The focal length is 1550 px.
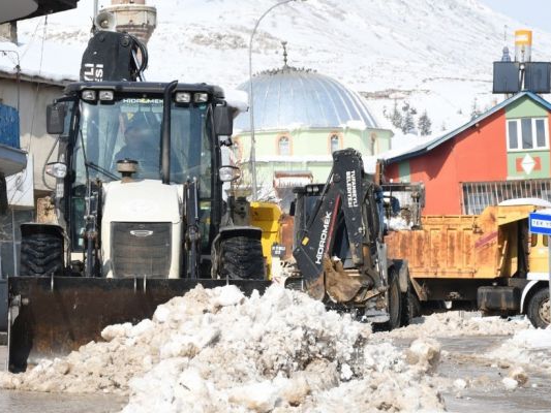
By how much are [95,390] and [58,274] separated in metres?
2.43

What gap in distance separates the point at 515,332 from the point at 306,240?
405 centimetres

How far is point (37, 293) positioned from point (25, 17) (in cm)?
2335

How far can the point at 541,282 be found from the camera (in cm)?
2897

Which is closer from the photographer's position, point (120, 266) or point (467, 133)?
point (120, 266)

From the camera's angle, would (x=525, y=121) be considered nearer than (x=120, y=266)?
No

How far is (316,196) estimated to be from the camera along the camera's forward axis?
1138 inches

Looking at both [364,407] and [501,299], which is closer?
[364,407]

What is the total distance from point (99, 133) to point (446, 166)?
46069mm

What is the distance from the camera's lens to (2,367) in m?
18.0

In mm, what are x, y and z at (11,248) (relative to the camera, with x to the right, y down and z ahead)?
(-7379, 1172, 43206)

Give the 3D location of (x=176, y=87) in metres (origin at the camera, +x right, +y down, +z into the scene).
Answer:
(-1.10, -1.33, 17.18)

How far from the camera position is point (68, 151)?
17.1 meters

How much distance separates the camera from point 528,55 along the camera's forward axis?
73762mm

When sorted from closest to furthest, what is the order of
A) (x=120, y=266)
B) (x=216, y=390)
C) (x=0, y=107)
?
(x=216, y=390) → (x=120, y=266) → (x=0, y=107)

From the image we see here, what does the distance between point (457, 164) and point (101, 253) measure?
46891mm

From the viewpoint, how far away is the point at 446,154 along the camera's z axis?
2452 inches

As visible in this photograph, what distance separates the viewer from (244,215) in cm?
1942

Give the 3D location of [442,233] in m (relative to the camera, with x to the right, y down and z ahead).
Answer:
(3.65, 0.60, 33.71)

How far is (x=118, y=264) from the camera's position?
15912mm

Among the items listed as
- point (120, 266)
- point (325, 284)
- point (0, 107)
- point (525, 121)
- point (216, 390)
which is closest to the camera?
point (216, 390)

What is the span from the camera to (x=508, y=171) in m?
62.2

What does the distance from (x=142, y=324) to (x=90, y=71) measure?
7.76 metres
